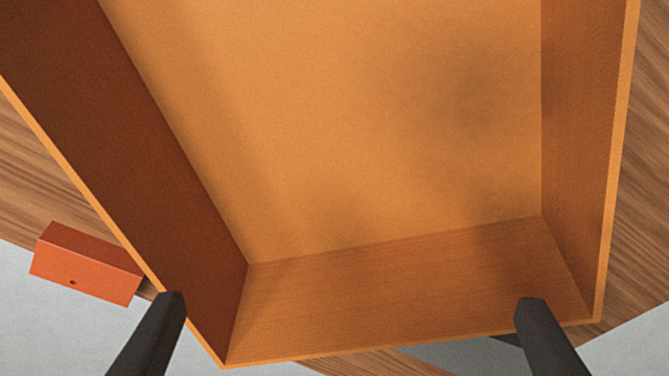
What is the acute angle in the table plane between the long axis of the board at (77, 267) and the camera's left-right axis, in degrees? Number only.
31
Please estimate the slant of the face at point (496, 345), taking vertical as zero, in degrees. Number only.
59
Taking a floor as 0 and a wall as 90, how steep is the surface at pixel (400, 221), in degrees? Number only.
0
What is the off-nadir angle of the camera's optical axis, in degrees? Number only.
38
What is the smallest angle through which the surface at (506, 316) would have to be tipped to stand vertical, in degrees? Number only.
0
